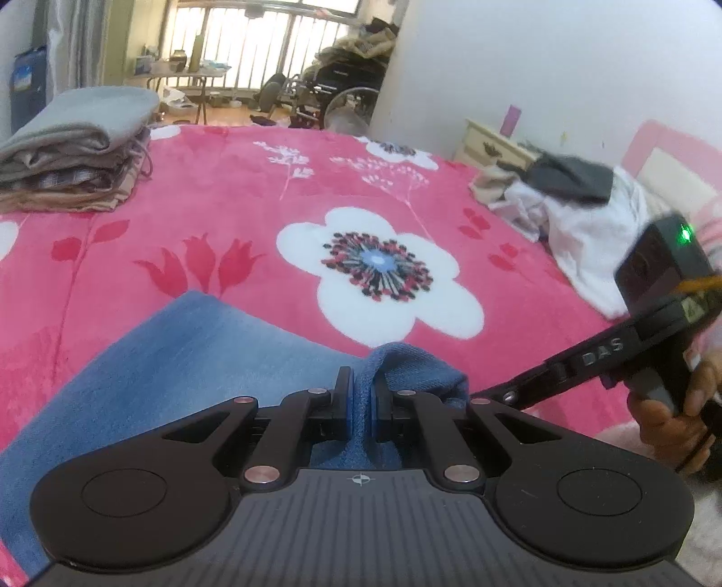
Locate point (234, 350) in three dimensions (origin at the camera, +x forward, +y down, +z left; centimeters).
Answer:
(20.2, 3.3, 8.1)

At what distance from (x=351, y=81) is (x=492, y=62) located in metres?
0.894

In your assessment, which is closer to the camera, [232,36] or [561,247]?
[561,247]

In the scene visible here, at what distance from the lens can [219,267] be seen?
0.322m

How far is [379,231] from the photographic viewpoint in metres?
0.466

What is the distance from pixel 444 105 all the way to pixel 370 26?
2.456ft

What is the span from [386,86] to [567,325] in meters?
1.783

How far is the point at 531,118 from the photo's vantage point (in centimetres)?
147.0

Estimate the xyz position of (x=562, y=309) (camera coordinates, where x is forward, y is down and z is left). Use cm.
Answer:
(45.2, 1.7, -30.2)

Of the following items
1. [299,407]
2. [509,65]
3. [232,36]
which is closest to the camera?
[299,407]

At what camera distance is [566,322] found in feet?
1.407

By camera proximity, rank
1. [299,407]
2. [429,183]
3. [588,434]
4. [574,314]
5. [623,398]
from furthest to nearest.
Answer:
[429,183] > [574,314] > [623,398] > [588,434] > [299,407]

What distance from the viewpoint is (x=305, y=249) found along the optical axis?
383mm

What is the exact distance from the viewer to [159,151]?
49.1 cm

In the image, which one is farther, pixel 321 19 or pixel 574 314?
pixel 321 19

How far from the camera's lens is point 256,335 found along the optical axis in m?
0.215

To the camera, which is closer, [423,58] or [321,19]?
[423,58]

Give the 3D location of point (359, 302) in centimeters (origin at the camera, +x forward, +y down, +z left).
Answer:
(33.8, 0.4, 0.3)

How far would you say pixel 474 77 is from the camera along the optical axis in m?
1.441

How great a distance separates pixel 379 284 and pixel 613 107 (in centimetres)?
171.8

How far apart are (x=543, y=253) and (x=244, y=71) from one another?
3130 millimetres

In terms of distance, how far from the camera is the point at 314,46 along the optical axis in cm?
251.7

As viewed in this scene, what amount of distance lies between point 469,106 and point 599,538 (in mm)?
1923
